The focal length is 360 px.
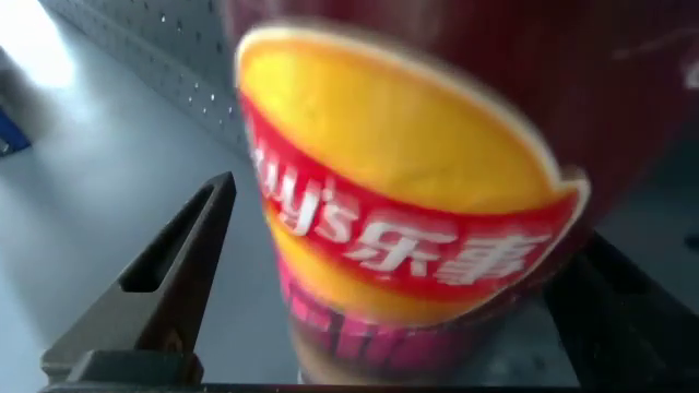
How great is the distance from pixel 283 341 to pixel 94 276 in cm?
15.3

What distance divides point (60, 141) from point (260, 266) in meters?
0.269

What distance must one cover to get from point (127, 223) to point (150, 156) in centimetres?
7.0

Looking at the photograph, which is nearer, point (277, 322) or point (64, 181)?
point (277, 322)

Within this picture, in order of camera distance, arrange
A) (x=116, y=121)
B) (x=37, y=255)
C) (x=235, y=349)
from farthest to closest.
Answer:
(x=116, y=121) → (x=37, y=255) → (x=235, y=349)

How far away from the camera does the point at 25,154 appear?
34.5 centimetres

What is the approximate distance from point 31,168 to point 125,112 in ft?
0.321

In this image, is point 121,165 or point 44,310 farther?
point 121,165

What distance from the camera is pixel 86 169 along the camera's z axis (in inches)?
12.92

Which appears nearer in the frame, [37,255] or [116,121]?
[37,255]

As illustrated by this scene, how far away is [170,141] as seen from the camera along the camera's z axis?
33.0cm

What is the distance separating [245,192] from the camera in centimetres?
28.2

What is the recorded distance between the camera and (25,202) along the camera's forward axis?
12.12 inches

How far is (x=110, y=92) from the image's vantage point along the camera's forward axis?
14.49 inches

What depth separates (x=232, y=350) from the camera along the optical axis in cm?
20.1

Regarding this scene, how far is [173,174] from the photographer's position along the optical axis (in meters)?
0.310

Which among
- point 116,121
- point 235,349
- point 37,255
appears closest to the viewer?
point 235,349

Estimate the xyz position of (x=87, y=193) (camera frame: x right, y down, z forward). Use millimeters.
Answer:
(-229, -1, 311)

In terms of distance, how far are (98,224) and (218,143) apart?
0.116m

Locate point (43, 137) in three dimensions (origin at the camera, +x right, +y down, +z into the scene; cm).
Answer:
(-30.5, -5.8, 35.4)

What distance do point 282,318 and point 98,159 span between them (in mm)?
251

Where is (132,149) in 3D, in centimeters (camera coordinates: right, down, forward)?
(-20.2, -4.3, 33.3)

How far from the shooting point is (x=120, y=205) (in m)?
0.299
